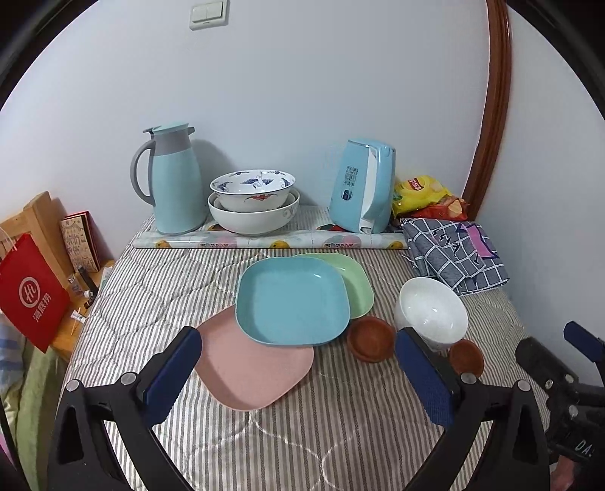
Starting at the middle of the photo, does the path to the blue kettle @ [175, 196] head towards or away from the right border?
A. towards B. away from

B.

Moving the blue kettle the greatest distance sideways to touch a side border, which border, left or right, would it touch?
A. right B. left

A.

